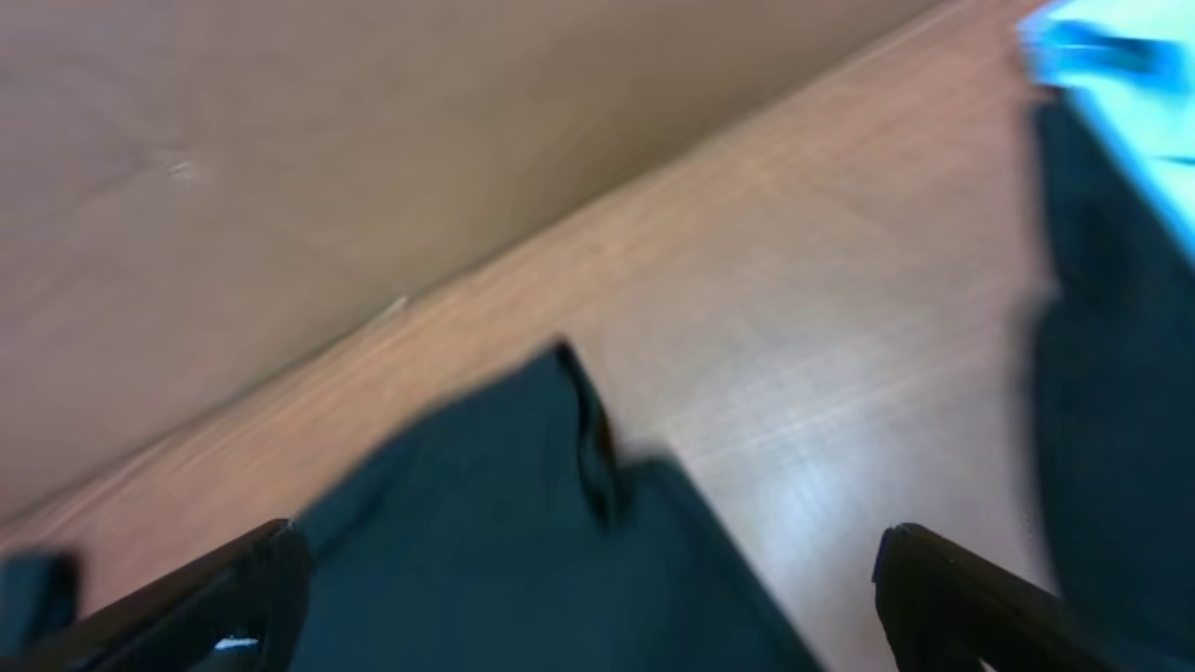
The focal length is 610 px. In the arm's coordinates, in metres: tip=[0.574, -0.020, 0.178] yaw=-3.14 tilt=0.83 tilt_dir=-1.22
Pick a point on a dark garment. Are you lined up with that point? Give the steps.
Dark garment: at (516, 557)
Spot straight below the gripper: (744, 550)
Error right in the image ≈ -0.109 m
Error up in the image ≈ -0.004 m
Image right, in the arm's axes = (cos(yaw), sin(yaw)) = (cos(-3.14), sin(-3.14)) = (-1.000, -0.002)
Image up, in the arm's axes = (-sin(yaw), cos(yaw)) = (0.002, -1.000)
Move = error right · image right + error up · image up = -0.109 · (-1.000, -0.002) + (-0.004) · (0.002, -1.000) = (0.109, 0.004) m
Target = tip + move = (0.574, -0.020) + (0.109, 0.004) = (0.683, -0.016) m
Distance to move = √(0.109² + 0.004²) = 0.109 m
Lined up (within 0.02 m)? 0.109 ≥ 0.02, so no
